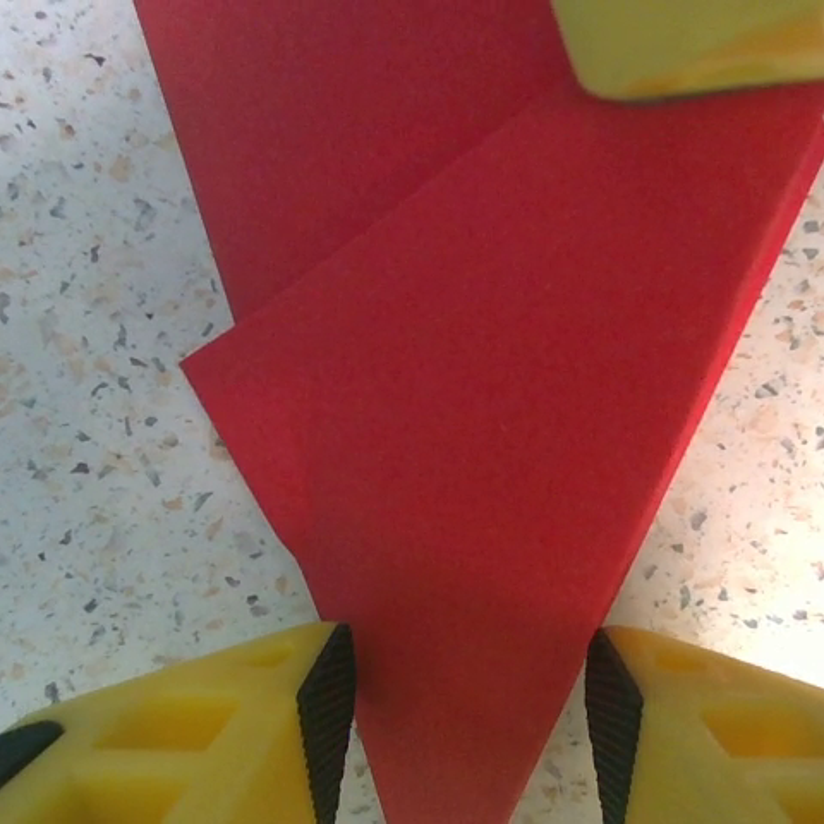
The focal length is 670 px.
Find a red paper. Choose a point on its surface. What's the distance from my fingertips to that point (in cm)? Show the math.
Where the fingertips would meet: at (469, 656), depth ~ 9.3 cm
Red paper: at (457, 416), depth ~ 9.3 cm
Ahead = object depth - fingertip depth = 9.3 - 9.3 = 0.0 cm
Right of the fingertips ~ -0.2 cm
Down from the fingertips ~ -3.4 cm
Total distance = sqrt(ahead**2 + right**2 + down**2) = sqrt(0.0**2 + (-0.2)**2 + (-3.4)**2) = 3.4 cm
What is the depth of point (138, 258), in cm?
10.6
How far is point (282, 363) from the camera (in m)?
0.10
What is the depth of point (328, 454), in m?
0.10
